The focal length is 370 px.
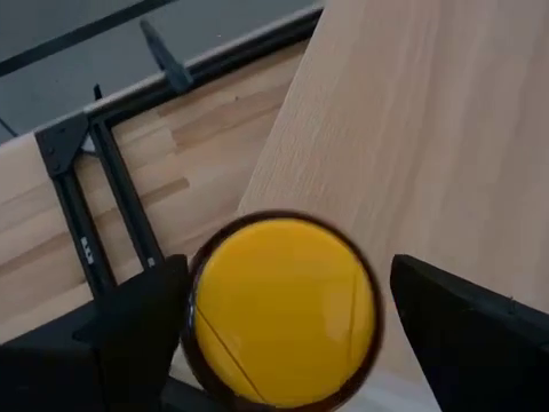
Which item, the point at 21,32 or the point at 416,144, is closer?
the point at 416,144

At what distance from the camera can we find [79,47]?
4.634 feet

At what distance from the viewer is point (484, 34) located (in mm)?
271

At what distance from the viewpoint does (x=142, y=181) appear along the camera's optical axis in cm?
39.8

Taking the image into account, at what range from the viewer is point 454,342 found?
0.261 ft

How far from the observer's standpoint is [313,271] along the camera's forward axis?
0.09 metres

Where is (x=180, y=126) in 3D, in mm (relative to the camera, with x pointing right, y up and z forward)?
(-107, 90, 414)

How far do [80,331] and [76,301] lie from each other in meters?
0.35

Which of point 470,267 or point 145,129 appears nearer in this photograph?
point 470,267

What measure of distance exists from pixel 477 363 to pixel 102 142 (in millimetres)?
403

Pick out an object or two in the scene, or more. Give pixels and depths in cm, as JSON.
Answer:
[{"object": "yellow lid", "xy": [286, 309], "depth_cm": 9.2}]

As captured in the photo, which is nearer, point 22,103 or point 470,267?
point 470,267

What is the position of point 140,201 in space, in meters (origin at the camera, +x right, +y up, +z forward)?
(-0.143, 0.004, 0.387)

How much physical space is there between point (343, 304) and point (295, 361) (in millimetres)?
18

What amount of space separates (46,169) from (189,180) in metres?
0.15

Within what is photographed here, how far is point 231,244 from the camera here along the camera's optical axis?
9.6 cm

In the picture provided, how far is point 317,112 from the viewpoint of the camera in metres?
0.25

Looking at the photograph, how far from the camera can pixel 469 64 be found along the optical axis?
26.4 cm
